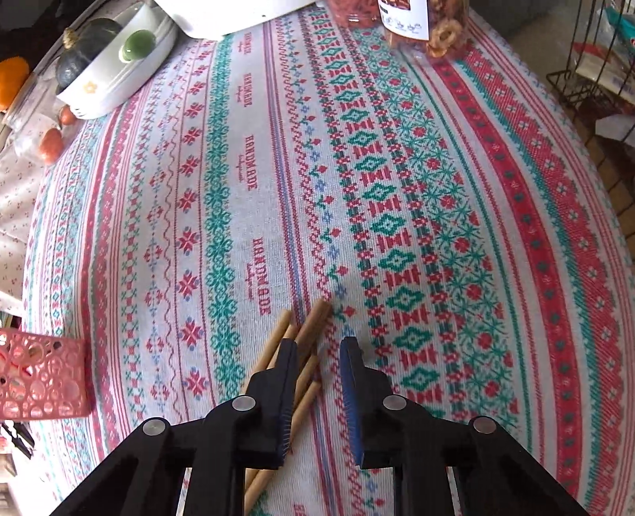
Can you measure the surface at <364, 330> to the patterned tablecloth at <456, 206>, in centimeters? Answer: approximately 7.4 centimetres
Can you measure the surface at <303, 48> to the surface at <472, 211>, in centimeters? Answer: approximately 18.0 centimetres
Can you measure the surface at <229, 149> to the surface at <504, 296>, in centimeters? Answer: approximately 18.1 centimetres
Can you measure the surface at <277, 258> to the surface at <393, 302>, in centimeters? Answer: approximately 6.2 centimetres
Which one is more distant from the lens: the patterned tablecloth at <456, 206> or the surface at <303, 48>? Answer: the surface at <303, 48>
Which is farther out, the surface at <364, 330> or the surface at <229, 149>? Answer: the surface at <229, 149>
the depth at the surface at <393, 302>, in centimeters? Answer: approximately 12.8 centimetres
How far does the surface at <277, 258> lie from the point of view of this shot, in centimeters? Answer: approximately 15.0 centimetres
